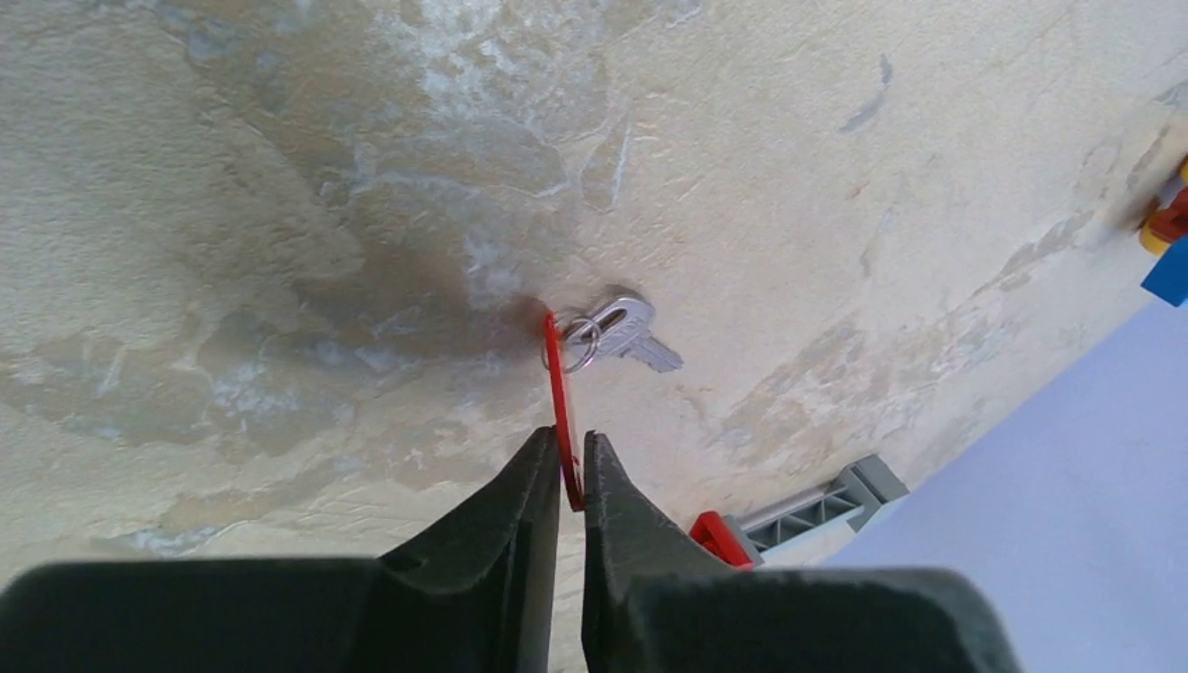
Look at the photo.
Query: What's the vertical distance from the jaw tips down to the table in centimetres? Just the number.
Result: 2.8
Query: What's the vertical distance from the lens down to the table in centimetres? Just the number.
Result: 10.4
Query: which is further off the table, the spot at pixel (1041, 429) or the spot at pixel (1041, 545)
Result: spot at pixel (1041, 545)
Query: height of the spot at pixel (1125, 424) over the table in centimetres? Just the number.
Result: 5.5
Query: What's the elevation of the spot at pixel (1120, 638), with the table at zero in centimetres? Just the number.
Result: 16.6
